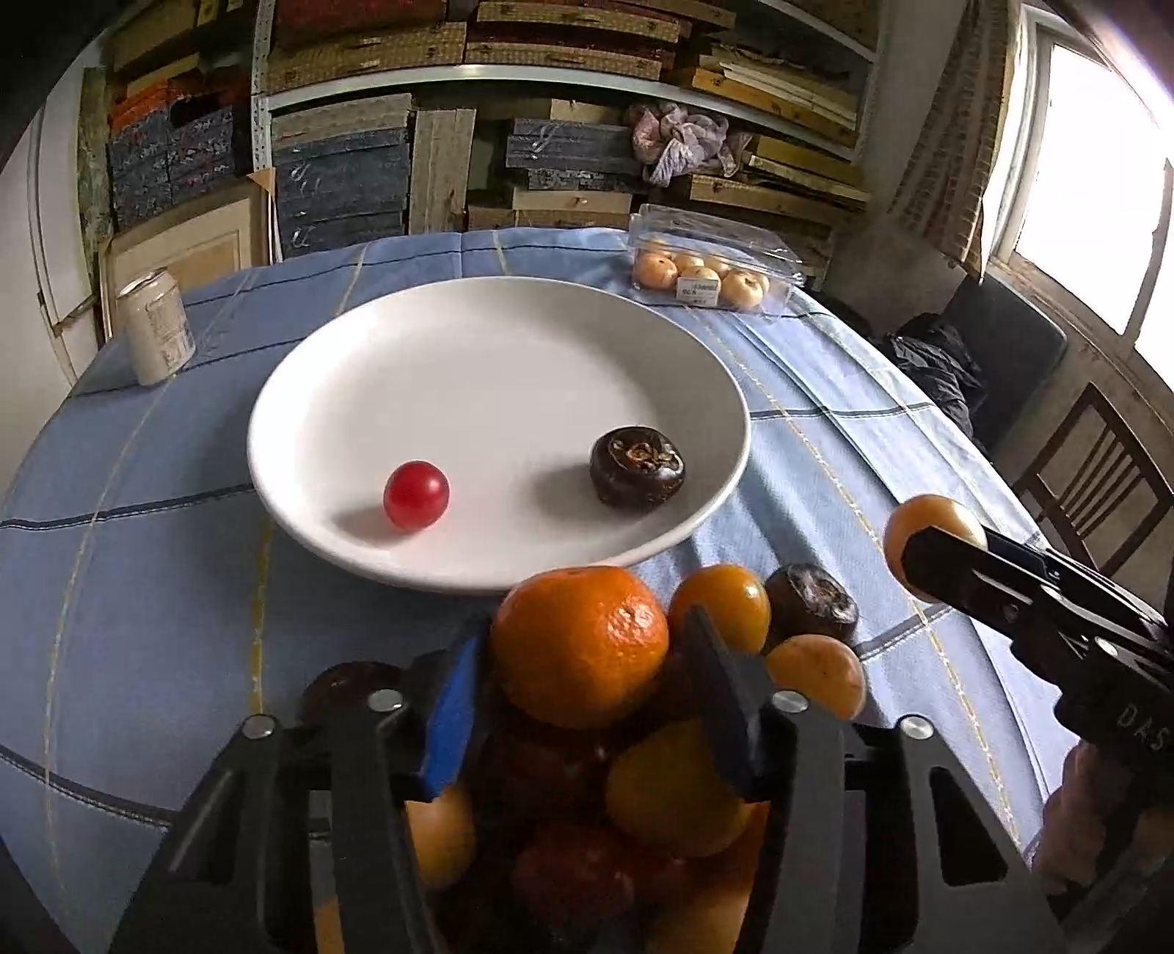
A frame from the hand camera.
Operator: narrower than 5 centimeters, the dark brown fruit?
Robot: Yes.
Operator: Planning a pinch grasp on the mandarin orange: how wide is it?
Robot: 4.3 centimeters.
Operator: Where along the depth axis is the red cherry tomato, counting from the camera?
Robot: 16.1 centimeters.
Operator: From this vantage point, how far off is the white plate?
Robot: 27.7 centimeters.
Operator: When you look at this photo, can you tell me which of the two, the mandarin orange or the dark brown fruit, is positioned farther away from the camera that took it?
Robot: The dark brown fruit.
